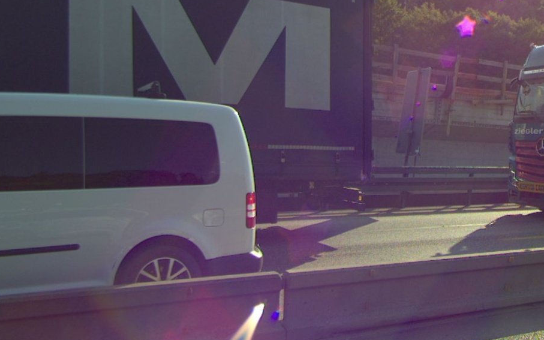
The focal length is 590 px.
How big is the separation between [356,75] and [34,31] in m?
4.24

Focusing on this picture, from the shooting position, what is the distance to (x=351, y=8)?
29.0 feet

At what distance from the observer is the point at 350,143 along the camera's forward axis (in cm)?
899

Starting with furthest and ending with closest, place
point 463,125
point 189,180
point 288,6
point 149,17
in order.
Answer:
point 463,125 > point 288,6 > point 149,17 > point 189,180

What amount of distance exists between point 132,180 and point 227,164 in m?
1.94

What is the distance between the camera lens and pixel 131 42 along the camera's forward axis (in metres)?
7.78

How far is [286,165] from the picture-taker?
5.66 m

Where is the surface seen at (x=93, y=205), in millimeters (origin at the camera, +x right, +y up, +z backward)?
(-1314, -258, -4830)

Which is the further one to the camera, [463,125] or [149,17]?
[463,125]

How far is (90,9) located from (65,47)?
54cm

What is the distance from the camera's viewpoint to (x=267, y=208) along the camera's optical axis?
5345 millimetres

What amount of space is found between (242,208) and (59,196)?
140 cm

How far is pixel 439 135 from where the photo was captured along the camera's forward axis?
2055cm

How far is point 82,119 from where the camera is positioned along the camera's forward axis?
4880mm

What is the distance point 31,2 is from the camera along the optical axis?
24.3 ft

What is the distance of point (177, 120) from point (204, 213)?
793mm

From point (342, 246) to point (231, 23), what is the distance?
10.8 ft

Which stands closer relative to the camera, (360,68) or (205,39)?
(205,39)

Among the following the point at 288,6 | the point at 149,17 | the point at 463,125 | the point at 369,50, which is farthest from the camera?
the point at 463,125

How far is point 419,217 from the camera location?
36.7 feet

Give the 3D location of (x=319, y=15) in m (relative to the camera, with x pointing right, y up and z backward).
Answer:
(0.71, 2.18, -8.62)

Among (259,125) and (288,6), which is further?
(288,6)

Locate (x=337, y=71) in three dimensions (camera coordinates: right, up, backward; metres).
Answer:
(0.99, 1.42, -8.77)
